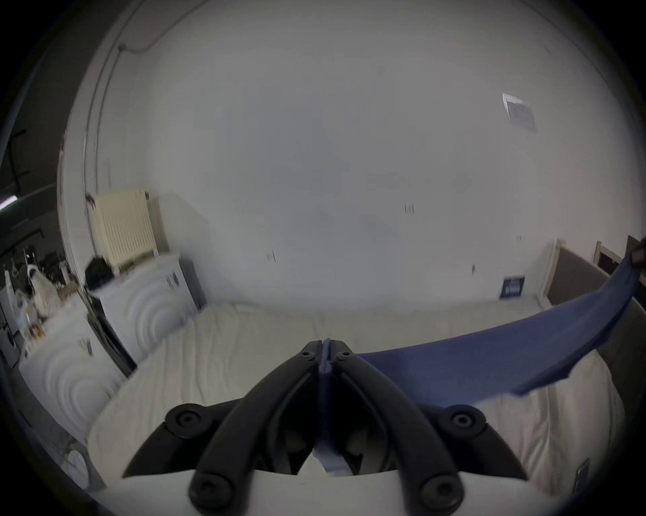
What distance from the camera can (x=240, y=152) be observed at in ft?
2.249

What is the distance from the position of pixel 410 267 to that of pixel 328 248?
379 mm

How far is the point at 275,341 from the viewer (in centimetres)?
70.0

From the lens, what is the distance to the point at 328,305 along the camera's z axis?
0.898 metres

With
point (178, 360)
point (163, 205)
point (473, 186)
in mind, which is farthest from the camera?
point (163, 205)

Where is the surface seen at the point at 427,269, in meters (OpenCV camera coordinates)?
(0.482, 0.050, 0.805)

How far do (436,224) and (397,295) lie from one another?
0.377 metres

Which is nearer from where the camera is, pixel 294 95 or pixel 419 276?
pixel 294 95

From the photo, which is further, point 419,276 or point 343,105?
point 419,276

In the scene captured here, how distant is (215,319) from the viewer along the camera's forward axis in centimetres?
85.0

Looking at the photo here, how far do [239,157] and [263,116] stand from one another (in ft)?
0.665

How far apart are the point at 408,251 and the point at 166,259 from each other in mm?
1288

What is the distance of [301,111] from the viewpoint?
2.023ft

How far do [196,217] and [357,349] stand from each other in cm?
92.8

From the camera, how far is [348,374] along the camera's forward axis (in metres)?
0.075

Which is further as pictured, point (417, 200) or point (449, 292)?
point (449, 292)

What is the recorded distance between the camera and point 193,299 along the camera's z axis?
38.57 inches

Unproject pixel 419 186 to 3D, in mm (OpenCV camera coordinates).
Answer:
(396, -296, 688)

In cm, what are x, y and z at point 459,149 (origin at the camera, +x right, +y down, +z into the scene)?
(59.9, -47.7, 61.0)

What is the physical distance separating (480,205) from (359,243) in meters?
0.632

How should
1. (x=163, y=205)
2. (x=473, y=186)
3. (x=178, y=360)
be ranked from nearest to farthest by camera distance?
(x=178, y=360) → (x=473, y=186) → (x=163, y=205)

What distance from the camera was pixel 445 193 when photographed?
0.685m

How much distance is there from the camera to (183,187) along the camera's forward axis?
2.449 feet
